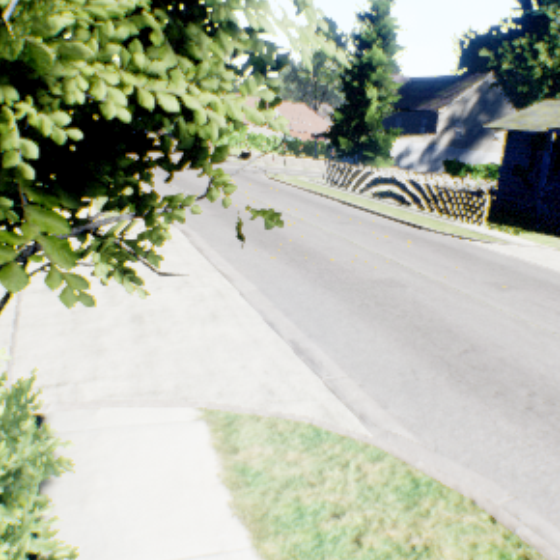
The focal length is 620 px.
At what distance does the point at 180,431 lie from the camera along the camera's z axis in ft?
17.5

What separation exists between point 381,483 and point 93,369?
326cm

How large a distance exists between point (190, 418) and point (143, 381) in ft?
3.19

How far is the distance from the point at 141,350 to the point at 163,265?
430 cm

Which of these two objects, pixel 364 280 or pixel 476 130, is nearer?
pixel 364 280

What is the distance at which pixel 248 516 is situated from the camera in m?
4.27

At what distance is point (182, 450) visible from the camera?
16.5 feet

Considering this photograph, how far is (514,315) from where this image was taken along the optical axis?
35.5 feet

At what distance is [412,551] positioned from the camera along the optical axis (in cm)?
407

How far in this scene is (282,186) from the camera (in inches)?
1270

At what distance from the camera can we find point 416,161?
6048 centimetres

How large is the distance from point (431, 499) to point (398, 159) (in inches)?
2272

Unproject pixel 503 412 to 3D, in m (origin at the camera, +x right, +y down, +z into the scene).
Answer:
(2.42, 1.42, 6.59)

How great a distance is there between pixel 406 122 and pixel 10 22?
6763 cm

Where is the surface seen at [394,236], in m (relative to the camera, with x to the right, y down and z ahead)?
(3.57, -1.35, 18.70)

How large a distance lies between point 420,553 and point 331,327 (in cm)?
499

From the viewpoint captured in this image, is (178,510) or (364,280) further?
(364,280)

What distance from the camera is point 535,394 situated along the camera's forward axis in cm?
718

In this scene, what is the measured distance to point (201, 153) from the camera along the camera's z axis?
6.73ft

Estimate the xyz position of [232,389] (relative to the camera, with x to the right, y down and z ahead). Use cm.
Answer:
(-46, 110, 641)

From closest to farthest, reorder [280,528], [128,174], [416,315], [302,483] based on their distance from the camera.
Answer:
1. [128,174]
2. [280,528]
3. [302,483]
4. [416,315]

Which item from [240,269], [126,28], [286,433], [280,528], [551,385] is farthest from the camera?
[240,269]

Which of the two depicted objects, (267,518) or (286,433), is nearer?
(267,518)
